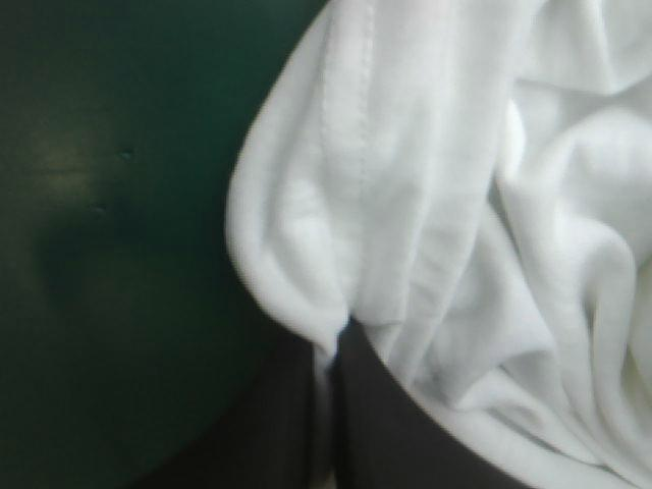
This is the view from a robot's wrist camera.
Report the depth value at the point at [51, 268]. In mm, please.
~103 mm
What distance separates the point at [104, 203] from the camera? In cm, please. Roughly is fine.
~10 cm
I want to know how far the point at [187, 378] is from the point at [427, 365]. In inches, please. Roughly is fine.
~2 in
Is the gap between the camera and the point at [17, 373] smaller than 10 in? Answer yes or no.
Yes
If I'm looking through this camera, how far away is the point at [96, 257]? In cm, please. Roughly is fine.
~10 cm
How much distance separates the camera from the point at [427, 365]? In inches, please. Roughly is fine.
~5 in
